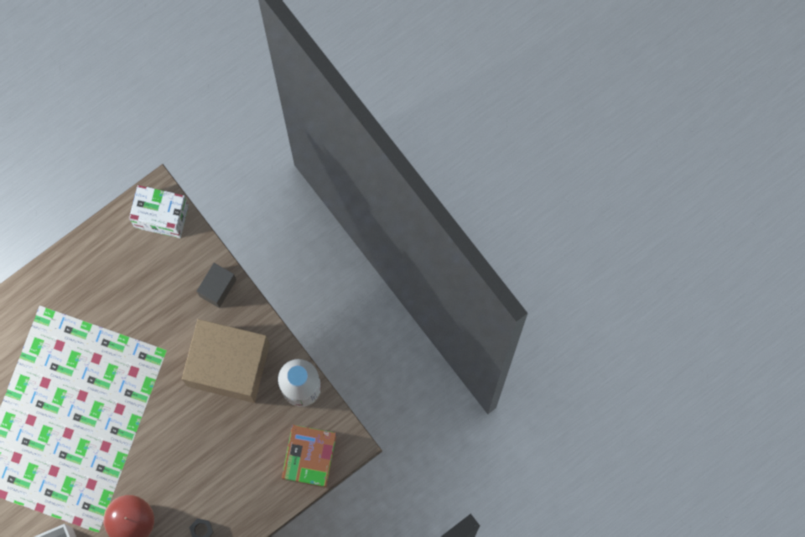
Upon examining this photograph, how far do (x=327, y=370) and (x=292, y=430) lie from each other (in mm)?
712

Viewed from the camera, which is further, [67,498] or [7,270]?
[7,270]

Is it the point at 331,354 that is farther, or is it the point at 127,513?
the point at 331,354

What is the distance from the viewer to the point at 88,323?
354.3 cm

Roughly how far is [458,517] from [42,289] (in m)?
0.979

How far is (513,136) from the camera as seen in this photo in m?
4.270

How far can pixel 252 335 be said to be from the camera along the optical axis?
3444 mm

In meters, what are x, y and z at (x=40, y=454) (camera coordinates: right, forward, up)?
(-0.553, 3.507, -0.284)

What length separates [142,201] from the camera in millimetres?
3499

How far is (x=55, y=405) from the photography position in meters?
3.521

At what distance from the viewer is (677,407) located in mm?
4180

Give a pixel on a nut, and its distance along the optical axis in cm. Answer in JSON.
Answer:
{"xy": [198, 523], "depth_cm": 347.2}

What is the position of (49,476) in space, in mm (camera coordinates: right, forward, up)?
(-538, 3502, -317)

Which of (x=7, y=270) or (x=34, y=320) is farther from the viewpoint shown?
(x=7, y=270)

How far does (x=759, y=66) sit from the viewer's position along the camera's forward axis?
4.292 meters

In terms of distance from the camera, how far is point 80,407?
11.549 ft

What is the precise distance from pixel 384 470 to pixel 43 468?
0.838m

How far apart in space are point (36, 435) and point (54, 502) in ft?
0.347

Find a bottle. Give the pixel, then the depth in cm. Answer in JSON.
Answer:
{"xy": [299, 383], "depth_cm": 338.8}
